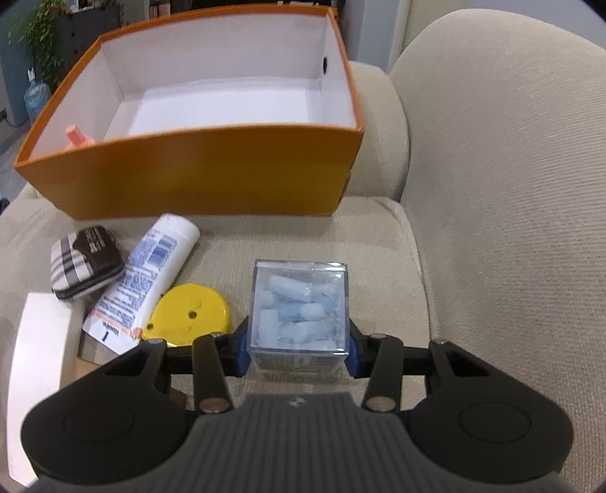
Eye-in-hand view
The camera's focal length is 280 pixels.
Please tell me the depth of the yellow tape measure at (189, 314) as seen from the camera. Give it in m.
0.153 m
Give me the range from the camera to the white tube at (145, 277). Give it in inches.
6.4 in
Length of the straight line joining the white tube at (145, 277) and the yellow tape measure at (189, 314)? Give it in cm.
4.2 cm
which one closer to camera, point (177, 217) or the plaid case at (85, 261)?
the plaid case at (85, 261)
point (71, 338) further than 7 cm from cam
yes
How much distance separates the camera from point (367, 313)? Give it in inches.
8.5 in
